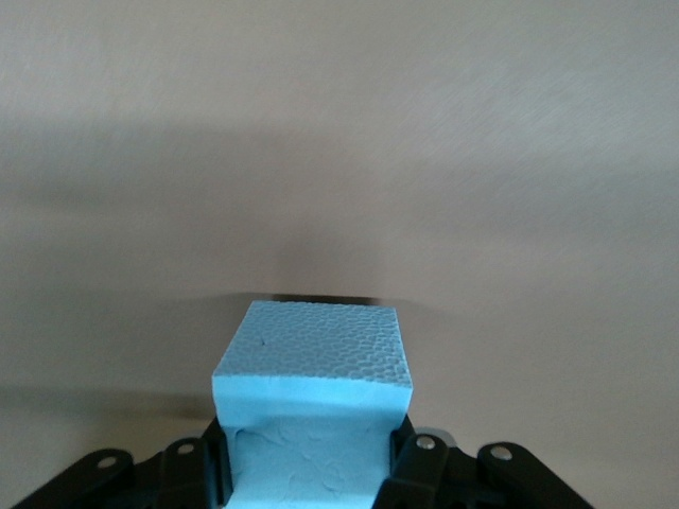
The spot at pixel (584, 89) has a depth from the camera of 164 mm.
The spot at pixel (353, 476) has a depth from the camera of 125 mm.
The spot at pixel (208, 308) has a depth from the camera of 184 mm.
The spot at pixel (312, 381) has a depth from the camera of 118 mm.
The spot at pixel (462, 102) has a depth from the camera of 164 mm.
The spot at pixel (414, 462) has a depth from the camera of 104 mm.
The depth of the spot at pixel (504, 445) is 109 mm.
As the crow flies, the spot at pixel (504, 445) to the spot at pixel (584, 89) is 141 mm.
